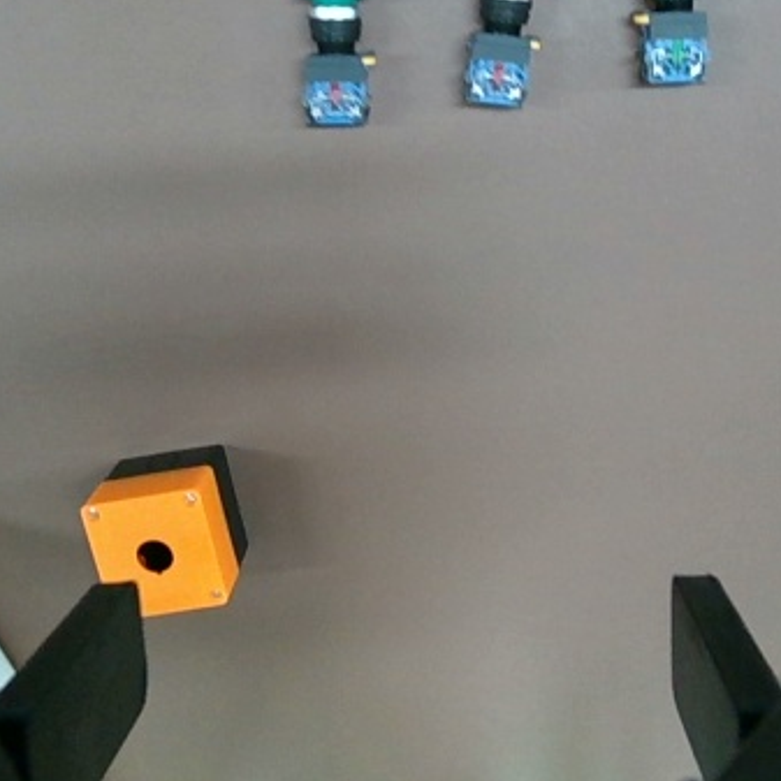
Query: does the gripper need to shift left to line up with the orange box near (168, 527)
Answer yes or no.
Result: Yes.
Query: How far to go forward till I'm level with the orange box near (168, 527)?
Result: Around 35.0cm to go.
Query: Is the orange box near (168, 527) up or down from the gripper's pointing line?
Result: Move the gripper down.
